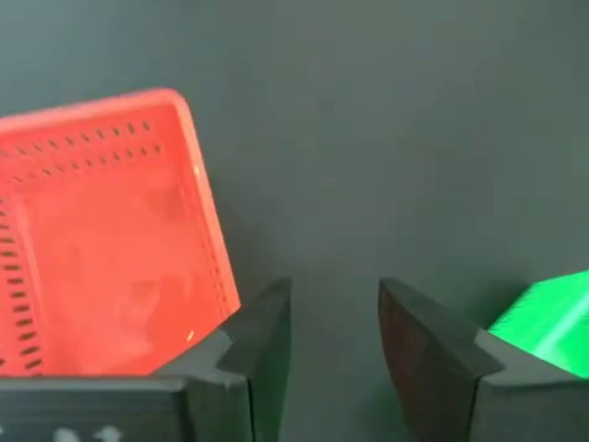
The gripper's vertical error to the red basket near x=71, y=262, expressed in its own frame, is 4 cm down.
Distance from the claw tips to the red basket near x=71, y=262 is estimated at 17 cm.
